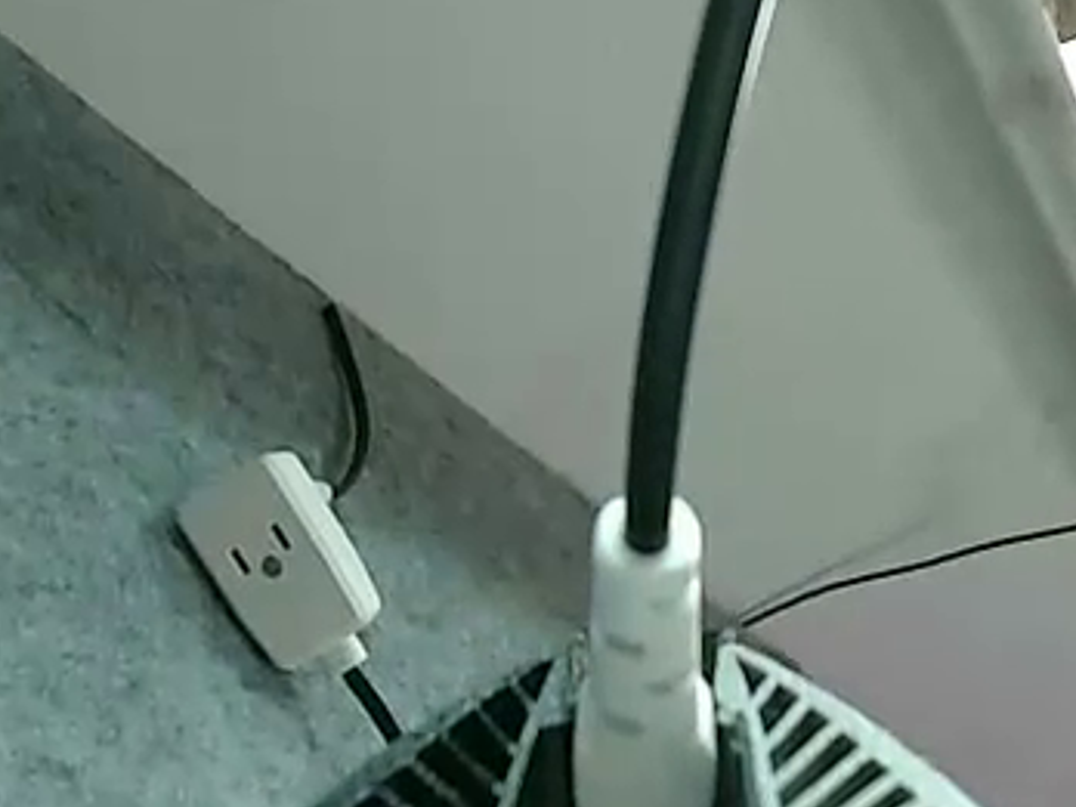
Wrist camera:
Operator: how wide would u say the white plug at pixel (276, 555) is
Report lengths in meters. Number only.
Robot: 0.033
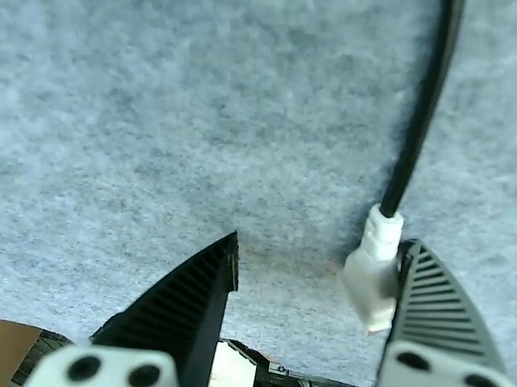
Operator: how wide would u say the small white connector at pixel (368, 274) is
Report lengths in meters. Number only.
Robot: 0.017
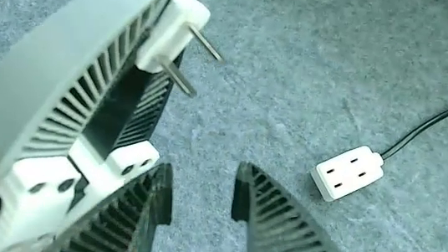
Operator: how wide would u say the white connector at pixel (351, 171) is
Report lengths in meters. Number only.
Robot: 0.030
